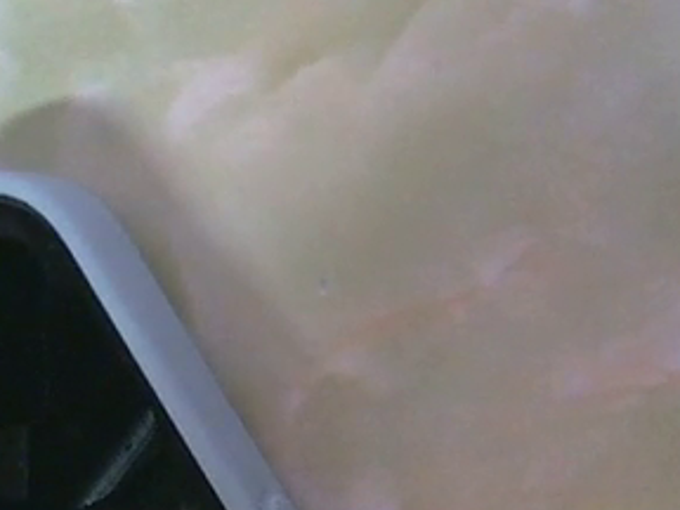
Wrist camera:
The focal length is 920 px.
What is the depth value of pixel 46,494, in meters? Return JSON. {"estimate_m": 0.103}
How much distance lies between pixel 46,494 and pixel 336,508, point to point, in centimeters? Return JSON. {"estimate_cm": 3.4}
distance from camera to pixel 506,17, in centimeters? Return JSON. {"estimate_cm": 9.5}
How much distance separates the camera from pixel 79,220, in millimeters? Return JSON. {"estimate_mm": 102}
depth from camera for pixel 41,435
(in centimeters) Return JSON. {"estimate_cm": 10.3}
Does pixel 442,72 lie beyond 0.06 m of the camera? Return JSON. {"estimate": true}
